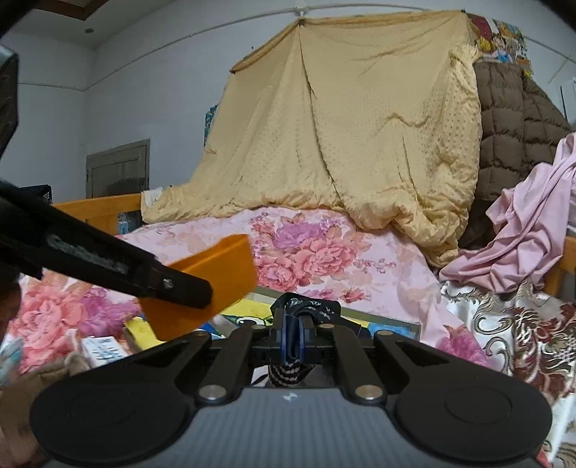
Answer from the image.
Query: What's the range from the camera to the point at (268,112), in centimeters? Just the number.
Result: 99.3
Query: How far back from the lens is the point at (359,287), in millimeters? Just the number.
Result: 525
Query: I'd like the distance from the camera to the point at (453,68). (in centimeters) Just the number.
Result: 57.1
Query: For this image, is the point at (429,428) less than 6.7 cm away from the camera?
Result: yes
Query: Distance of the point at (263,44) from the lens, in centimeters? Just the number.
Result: 109.2
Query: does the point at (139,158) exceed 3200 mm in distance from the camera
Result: no
